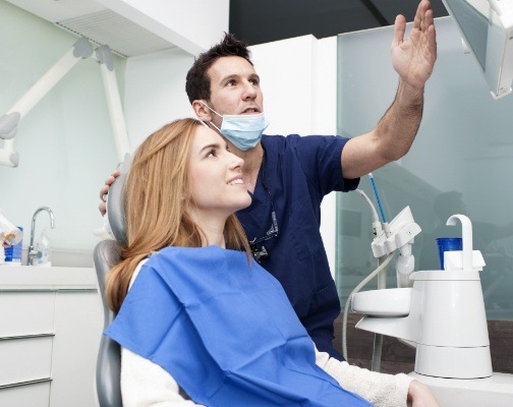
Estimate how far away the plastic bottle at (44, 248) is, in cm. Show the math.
Endpoints: (45, 229), (42, 266)
True span ≈ 17.4 cm
Span in the image = √((45 − 42)² + (266 − 229)²) = 37 px
Focal length ≈ 570 px
Depth = focal length × true span ÷ span in the image = 570 × 17.4 ÷ 37 = 268.1 cm
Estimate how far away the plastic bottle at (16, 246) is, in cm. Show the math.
Endpoints: (18, 226), (16, 263)
True span ≈ 15.9 cm
Span in the image = √((18 − 16)² + (263 − 226)²) = 37 px
Depth = focal length × true span ÷ span in the image = 570 × 15.9 ÷ 37 = 244.9 cm
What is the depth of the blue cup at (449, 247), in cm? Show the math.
Endpoints: (443, 237), (443, 269)
True span ≈ 8.5 cm
Span in the image = 269 − 237 = 32 px
Depth = focal length × true span ÷ span in the image = 570 × 8.5 ÷ 32 = 151.4 cm
